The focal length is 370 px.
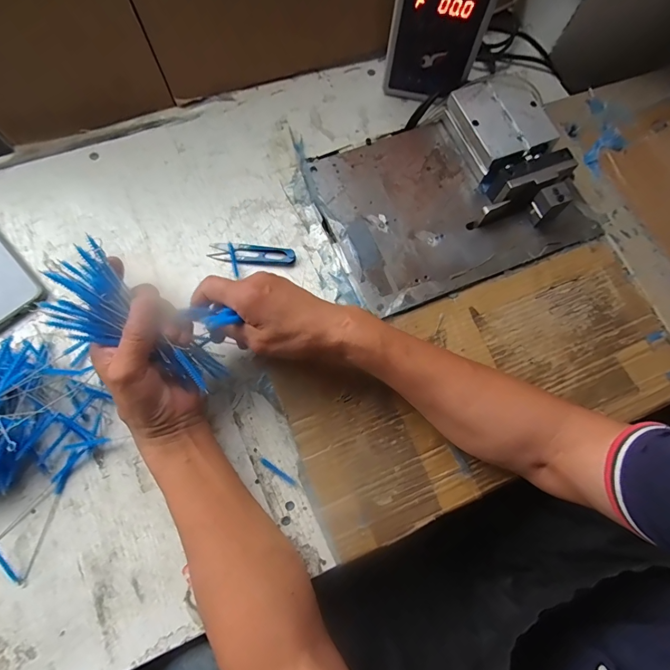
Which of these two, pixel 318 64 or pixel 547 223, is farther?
pixel 318 64

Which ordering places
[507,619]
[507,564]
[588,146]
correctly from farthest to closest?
[588,146], [507,564], [507,619]

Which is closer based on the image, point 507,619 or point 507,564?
point 507,619

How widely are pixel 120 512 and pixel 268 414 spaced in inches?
6.78

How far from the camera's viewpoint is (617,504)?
0.859 ft

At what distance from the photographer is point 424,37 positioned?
468 millimetres

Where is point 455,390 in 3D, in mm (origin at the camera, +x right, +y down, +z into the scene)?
(108, 51, 328)

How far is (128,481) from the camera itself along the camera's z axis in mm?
368

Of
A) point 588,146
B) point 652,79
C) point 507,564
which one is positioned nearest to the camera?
point 507,564

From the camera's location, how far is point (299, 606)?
298 mm

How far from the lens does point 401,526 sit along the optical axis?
1.190 feet

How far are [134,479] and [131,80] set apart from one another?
494mm

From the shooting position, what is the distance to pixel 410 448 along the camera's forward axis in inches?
15.13

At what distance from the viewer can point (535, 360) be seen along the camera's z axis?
421 mm

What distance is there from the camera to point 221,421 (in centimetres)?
39.0

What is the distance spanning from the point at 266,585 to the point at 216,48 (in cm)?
63.2

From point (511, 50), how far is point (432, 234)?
35.1 cm

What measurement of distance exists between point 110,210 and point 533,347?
0.54 metres

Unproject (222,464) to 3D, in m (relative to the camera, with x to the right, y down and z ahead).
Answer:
(-0.106, 0.125, 0.346)

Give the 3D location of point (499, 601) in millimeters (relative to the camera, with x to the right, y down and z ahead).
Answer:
(196, 318, 421)

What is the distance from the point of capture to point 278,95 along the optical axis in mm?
534

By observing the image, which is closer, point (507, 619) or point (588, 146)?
point (507, 619)

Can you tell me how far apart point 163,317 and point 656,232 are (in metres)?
0.64
